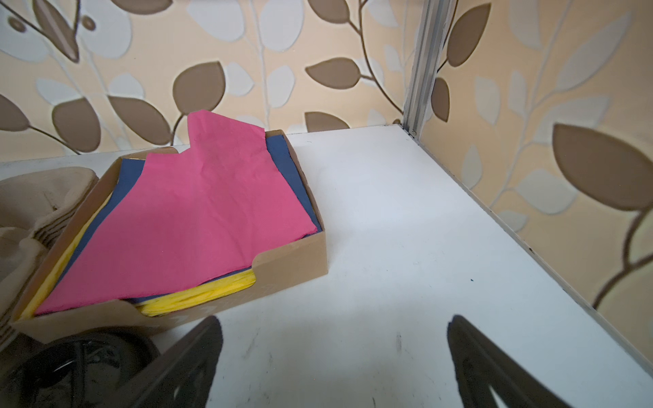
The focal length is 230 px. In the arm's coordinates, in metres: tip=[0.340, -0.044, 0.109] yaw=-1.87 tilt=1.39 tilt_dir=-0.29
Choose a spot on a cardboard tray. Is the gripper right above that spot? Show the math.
Cardboard tray: at (291, 264)
Going straight down, the gripper lands at: (335, 406)
Error right in the picture ≈ -0.038 m
Error up in the picture ≈ 0.082 m
Picture right, in the arm's axes = (cos(yaw), sin(yaw)) = (cos(-1.87), sin(-1.87)) = (-0.295, -0.956)
Picture up, in the arm's axes = (-sin(yaw), cos(yaw)) = (0.956, -0.295)
Move = error right × picture right + error up × picture up = -0.038 × (-0.295, -0.956) + 0.082 × (0.956, -0.295) = (0.090, 0.012) m
Goal = tip + move = (0.340, -0.044) + (0.090, 0.012) = (0.430, -0.032) m
Length of the move = √(0.090² + 0.012²) = 0.091 m
Lined up (within 0.02 m)? 0.091 ≥ 0.02, so no
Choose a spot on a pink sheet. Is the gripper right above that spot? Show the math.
Pink sheet: at (212, 207)
Going straight down, the gripper lands at: (335, 406)
Error right in the picture ≈ -0.110 m
Error up in the picture ≈ 0.114 m
Picture right, in the arm's axes = (cos(yaw), sin(yaw)) = (cos(-1.87), sin(-1.87)) = (-0.295, -0.956)
Picture up, in the arm's axes = (-sin(yaw), cos(yaw)) = (0.956, -0.295)
Move = error right × picture right + error up × picture up = -0.110 × (-0.295, -0.956) + 0.114 × (0.956, -0.295) = (0.141, 0.072) m
Goal = tip + move = (0.340, -0.044) + (0.141, 0.072) = (0.481, 0.028) m
Length of the move = √(0.141² + 0.072²) = 0.158 m
Lined up (within 0.02 m)? 0.158 ≥ 0.02, so no
